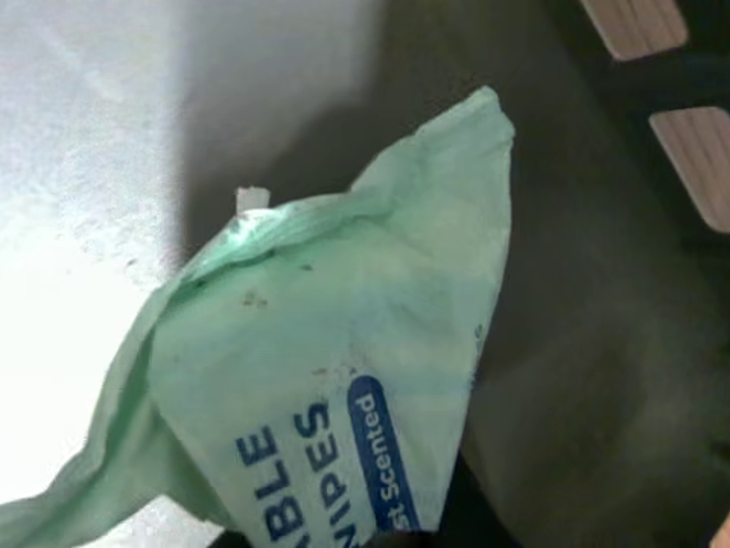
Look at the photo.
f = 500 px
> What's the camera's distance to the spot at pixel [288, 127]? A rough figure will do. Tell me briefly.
The spot at pixel [288, 127] is at a depth of 117 millimeters.
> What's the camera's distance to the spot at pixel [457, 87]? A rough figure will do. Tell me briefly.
The spot at pixel [457, 87] is at a depth of 124 millimeters.
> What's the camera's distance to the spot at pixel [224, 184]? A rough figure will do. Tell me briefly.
The spot at pixel [224, 184] is at a depth of 118 millimeters.
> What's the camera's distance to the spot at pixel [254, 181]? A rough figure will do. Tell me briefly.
The spot at pixel [254, 181] is at a depth of 119 millimeters.
